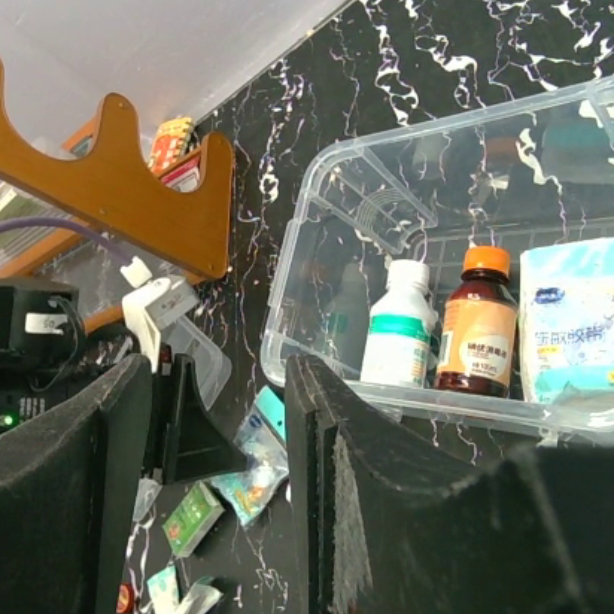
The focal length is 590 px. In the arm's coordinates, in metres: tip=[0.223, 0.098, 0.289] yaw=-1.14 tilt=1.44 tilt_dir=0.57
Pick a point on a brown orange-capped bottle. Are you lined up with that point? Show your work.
Brown orange-capped bottle: pixel (477, 342)
Spot straight below the gripper: (582, 498)
Offset right in the image ~ -0.022 m
Offset up in the image ~ 0.089 m
Image right, in the arm's axes = (cos(yaw), sin(yaw)) = (cos(-1.14), sin(-1.14)) = (0.418, -0.909)
Image up, in the arm's axes = (-sin(yaw), cos(yaw)) = (0.909, 0.418)
Move = offset right * image right + offset up * image up = -0.022 * (0.418, -0.909) + 0.089 * (0.909, 0.418) = (0.072, 0.057) m
New position = tip + move = (0.223, 0.098) + (0.072, 0.057) = (0.295, 0.155) m
Distance to move = sqrt(0.072**2 + 0.057**2) = 0.092 m
Lined up (within 0.02 m)? 0.092 >= 0.02, so no
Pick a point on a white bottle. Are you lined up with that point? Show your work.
White bottle: pixel (401, 316)
Spot straight below the gripper: (582, 498)
Offset right in the image ~ -0.070 m
Offset up in the image ~ 0.125 m
Image right, in the arm's axes = (cos(yaw), sin(yaw)) = (cos(-1.14), sin(-1.14)) = (0.418, -0.909)
Image up, in the arm's axes = (-sin(yaw), cos(yaw)) = (0.909, 0.418)
Move = offset right * image right + offset up * image up = -0.070 * (0.418, -0.909) + 0.125 * (0.909, 0.418) = (0.084, 0.116) m
New position = tip + move = (0.223, 0.098) + (0.084, 0.116) = (0.307, 0.214) m
Distance to move = sqrt(0.084**2 + 0.116**2) = 0.143 m
Lined up (within 0.02 m)? 0.143 >= 0.02, so no
